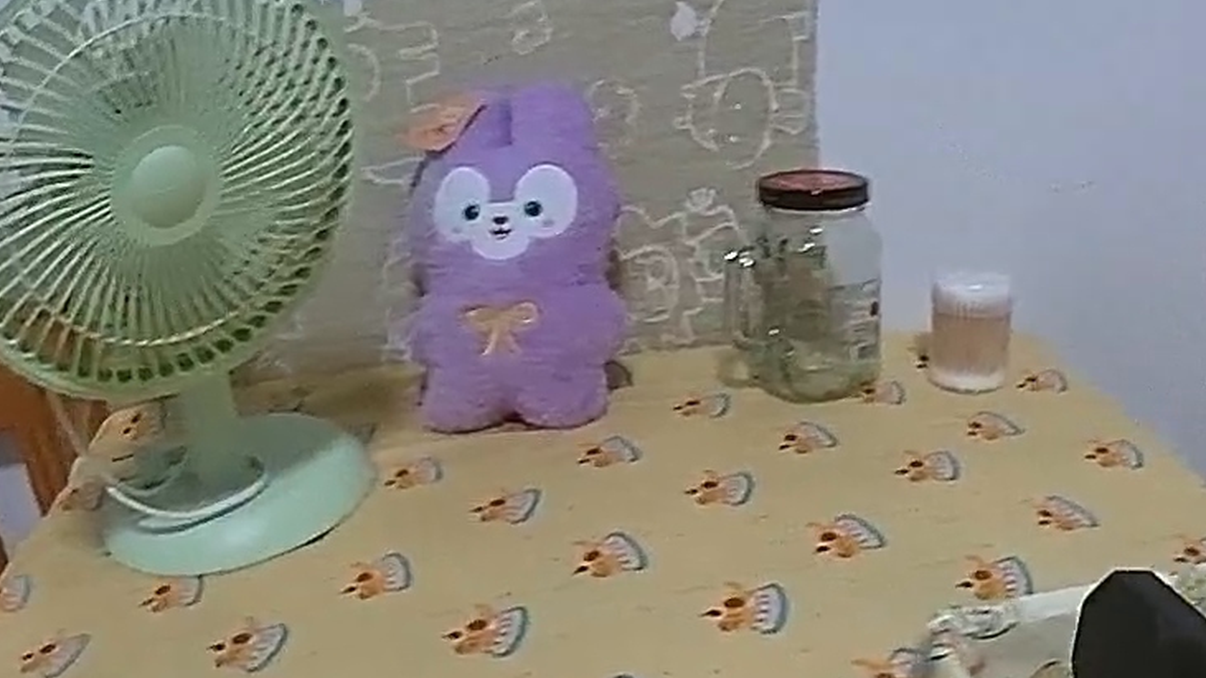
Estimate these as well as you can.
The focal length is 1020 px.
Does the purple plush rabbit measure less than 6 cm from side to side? Nope
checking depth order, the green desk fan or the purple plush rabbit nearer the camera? The green desk fan
